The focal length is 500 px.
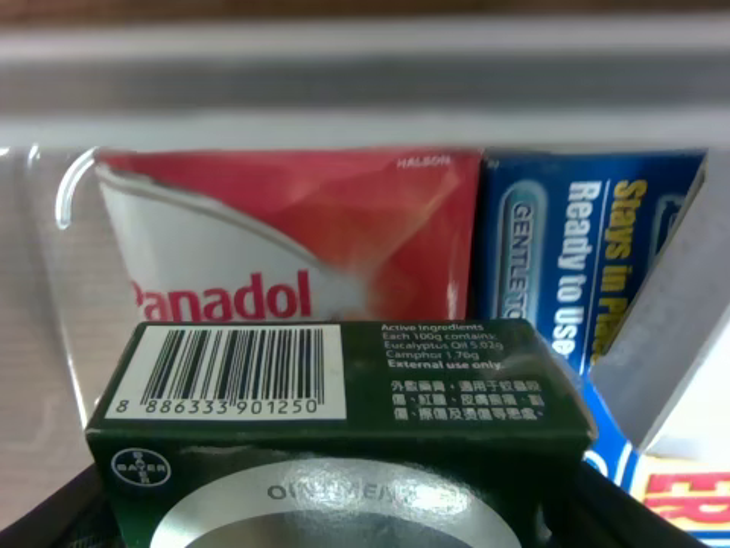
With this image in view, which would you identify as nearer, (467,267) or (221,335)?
(221,335)

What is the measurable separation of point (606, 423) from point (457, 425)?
7.1 cm

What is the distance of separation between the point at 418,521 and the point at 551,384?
0.083ft

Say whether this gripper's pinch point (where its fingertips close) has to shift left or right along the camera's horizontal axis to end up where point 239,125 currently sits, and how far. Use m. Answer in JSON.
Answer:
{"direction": "left", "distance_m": 0.022}

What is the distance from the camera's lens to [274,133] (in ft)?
0.39

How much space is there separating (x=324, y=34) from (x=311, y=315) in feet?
0.22

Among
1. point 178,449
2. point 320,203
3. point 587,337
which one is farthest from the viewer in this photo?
point 587,337

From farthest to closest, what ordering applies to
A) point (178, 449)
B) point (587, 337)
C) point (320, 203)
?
point (587, 337) > point (320, 203) > point (178, 449)

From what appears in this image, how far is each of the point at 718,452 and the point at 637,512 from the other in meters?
0.04

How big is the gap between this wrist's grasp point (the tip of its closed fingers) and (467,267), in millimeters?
46

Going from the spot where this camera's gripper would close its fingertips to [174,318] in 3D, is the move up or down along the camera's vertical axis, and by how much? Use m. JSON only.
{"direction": "up", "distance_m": 0.025}

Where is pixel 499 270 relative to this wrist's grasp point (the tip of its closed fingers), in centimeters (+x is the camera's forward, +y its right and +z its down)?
(0.8, 3.6, -3.5)

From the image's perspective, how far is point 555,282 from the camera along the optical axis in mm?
103

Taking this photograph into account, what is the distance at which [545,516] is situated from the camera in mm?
68

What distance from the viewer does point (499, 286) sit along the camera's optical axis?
0.10 m

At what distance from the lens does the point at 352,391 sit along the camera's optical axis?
0.07 m

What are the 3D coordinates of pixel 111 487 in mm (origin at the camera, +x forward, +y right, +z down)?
(64, -35, 29)

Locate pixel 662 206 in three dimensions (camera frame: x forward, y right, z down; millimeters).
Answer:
(98, 56, -13)

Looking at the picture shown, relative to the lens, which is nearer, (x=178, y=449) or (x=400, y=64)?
(x=178, y=449)

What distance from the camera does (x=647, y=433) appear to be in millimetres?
87

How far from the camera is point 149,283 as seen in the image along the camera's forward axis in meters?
0.09

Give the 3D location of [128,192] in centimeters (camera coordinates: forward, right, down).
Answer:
(8.3, -4.2, -1.4)

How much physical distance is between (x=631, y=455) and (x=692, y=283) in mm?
55

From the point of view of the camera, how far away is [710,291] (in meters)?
0.08

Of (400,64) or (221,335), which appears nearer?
(221,335)

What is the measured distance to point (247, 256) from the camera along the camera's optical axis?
0.09m
